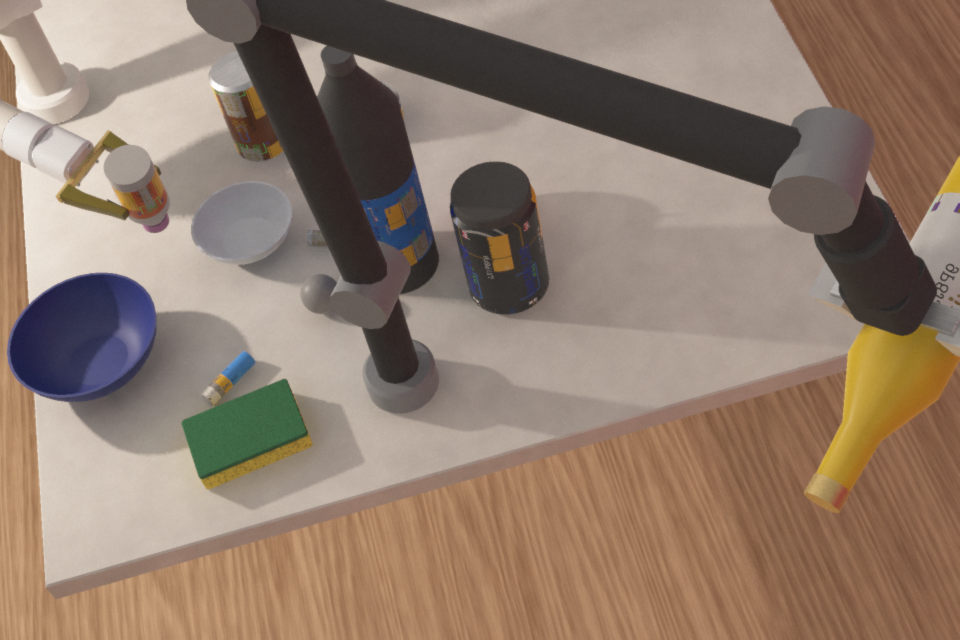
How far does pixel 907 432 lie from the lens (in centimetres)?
234.2

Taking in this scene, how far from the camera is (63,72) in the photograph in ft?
5.700

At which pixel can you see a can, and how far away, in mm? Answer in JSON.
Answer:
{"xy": [243, 110], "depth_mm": 1586}

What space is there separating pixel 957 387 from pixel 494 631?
0.885 meters

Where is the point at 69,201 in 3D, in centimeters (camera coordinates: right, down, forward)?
(-43.7, -12.6, 149.6)

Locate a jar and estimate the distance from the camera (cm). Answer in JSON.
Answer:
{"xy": [499, 237], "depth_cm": 136.7}

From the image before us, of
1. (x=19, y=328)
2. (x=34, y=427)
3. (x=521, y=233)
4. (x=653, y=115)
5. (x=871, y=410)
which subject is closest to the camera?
(x=653, y=115)

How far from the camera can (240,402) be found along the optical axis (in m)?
1.423

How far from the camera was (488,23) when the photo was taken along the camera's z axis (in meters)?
1.746

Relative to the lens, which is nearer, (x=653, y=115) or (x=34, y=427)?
(x=653, y=115)

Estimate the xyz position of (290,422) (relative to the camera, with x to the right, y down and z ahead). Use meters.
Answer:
(-0.189, 0.102, 1.400)

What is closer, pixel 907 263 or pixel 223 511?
pixel 907 263

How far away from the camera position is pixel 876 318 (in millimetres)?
1027

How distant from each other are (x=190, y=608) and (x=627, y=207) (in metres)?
1.190

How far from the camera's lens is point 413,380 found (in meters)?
1.399

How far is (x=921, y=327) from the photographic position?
3.467 ft

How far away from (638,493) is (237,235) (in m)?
1.005

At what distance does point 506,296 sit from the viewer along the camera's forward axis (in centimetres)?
144.3

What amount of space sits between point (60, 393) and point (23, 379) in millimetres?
41
